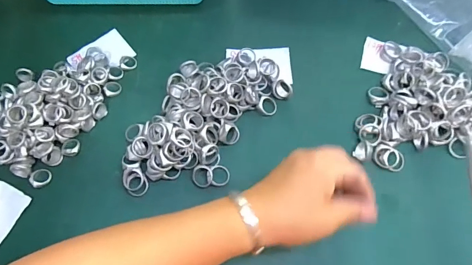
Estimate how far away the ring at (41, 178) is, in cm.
36.7
